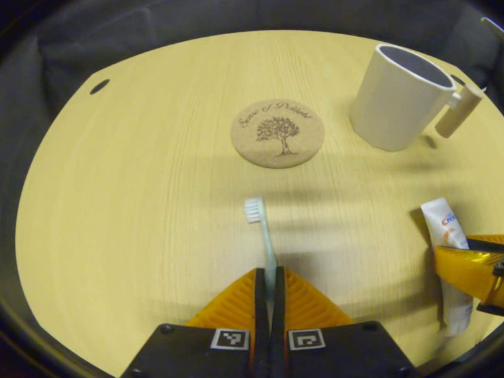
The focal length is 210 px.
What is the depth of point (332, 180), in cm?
17.9
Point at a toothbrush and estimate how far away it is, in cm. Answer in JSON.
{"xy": [254, 204], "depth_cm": 16.7}
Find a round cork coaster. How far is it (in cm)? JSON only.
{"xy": [277, 131], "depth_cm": 19.3}
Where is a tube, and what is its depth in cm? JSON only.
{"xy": [437, 212], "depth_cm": 13.4}
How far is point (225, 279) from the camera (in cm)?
14.9
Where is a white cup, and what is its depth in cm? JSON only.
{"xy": [408, 88], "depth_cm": 10.8}
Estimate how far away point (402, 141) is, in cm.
16.5
